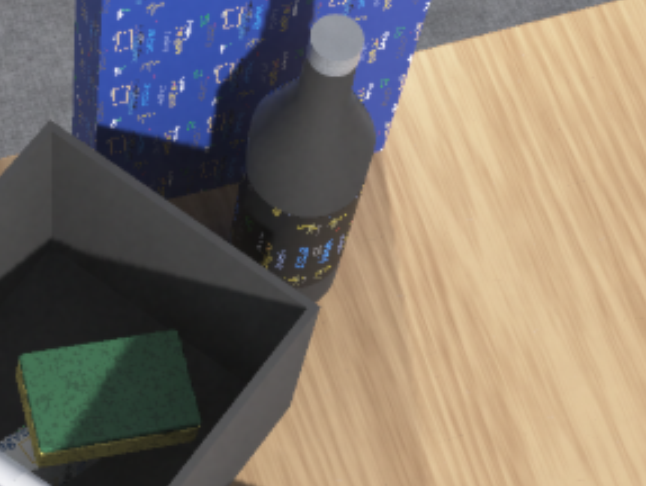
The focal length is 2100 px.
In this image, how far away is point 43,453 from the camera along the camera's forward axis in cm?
125.2

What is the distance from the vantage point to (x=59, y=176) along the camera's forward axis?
51.60 inches

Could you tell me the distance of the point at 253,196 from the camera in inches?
50.96

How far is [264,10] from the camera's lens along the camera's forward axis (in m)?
1.24

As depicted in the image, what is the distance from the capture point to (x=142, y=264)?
1.34 m

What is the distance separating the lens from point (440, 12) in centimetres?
247.8

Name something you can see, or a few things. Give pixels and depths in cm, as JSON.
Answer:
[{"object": "bottle", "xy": [307, 165], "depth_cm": 123.6}]
